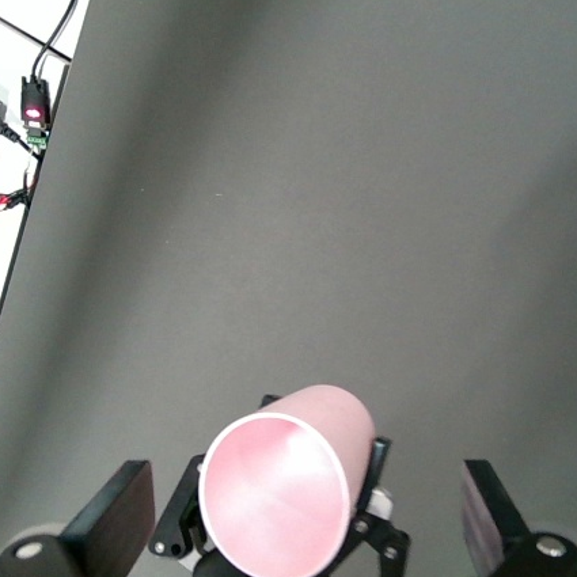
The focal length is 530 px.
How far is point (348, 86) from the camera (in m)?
0.598
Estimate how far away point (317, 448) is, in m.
0.299
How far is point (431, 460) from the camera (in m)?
0.730
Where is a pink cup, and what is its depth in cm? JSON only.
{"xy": [281, 481], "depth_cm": 29.1}
